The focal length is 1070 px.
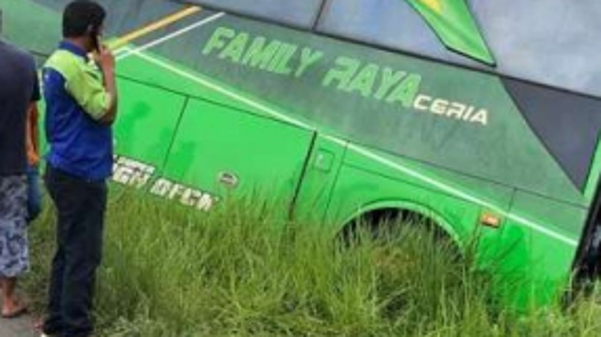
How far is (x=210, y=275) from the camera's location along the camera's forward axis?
5996 millimetres

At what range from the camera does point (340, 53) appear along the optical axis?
7.62 meters

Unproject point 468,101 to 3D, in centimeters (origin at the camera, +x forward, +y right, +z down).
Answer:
(708, 109, -44)

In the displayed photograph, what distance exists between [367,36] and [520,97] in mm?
1237

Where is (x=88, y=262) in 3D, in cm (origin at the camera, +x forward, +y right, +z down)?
(531, -106, 47)

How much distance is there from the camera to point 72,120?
5.22m

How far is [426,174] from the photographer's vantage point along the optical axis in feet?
23.1

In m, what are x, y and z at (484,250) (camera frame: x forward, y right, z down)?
(6.65, 1.12, 0.50)

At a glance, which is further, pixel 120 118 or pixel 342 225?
pixel 120 118

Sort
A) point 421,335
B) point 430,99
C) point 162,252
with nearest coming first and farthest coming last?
point 421,335
point 162,252
point 430,99

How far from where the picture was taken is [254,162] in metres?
7.65

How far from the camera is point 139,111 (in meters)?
8.26

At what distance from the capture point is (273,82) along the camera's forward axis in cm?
773

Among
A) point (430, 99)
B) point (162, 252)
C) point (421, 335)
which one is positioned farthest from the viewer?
point (430, 99)

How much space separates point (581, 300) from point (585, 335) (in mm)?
677

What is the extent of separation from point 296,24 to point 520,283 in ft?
8.59

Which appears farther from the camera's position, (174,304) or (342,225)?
(342,225)

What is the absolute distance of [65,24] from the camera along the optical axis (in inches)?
205

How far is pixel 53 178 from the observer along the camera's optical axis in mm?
5251

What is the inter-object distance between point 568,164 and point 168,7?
346cm

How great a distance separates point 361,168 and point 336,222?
1.53 ft

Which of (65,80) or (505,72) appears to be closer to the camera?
(65,80)

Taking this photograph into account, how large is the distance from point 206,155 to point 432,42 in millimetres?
1844
